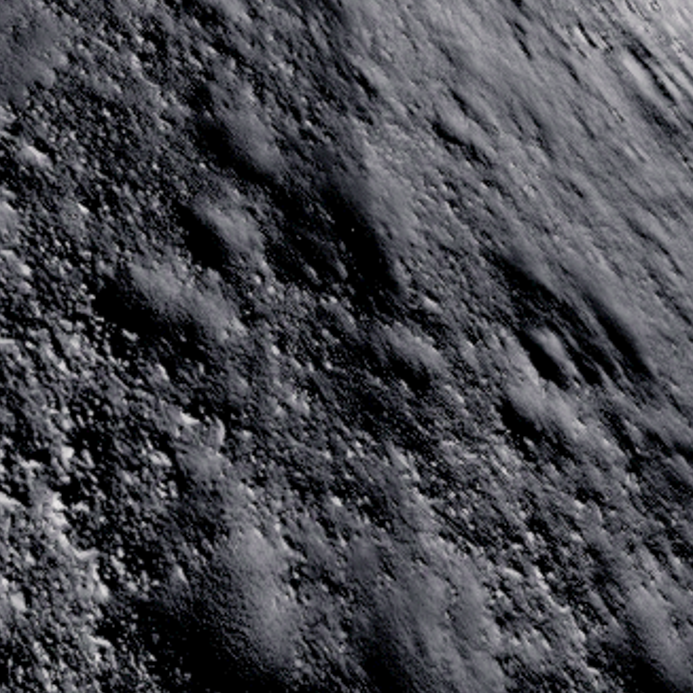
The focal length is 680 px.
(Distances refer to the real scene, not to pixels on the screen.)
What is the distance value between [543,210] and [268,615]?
7.10 meters

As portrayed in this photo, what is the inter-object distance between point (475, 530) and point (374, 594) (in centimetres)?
128

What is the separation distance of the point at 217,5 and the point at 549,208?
5514 mm

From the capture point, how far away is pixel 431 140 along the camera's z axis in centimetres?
882

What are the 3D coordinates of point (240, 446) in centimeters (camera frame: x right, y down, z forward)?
(-78, 68, 503)

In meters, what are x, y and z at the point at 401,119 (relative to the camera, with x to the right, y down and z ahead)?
(0.72, -3.01, 8.64)

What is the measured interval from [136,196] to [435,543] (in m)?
3.71

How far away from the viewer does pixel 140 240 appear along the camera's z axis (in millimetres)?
5210

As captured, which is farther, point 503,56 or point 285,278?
point 503,56

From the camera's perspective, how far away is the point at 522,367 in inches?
299

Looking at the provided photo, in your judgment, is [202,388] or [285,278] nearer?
[202,388]

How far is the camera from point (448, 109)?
9495 mm

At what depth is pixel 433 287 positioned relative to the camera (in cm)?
738

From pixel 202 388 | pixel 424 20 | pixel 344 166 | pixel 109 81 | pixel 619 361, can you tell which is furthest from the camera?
pixel 424 20

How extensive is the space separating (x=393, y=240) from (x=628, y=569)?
12.7ft

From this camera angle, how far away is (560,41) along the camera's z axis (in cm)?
1358

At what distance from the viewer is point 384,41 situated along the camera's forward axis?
9331mm

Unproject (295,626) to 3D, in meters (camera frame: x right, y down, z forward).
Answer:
(-0.35, 1.76, 4.76)

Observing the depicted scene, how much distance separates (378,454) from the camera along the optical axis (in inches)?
231

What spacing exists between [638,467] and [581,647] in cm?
243

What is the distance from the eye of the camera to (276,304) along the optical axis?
5.86 m

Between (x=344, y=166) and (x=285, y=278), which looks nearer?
(x=285, y=278)

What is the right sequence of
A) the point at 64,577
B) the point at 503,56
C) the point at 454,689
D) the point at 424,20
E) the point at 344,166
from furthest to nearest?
the point at 503,56
the point at 424,20
the point at 344,166
the point at 454,689
the point at 64,577
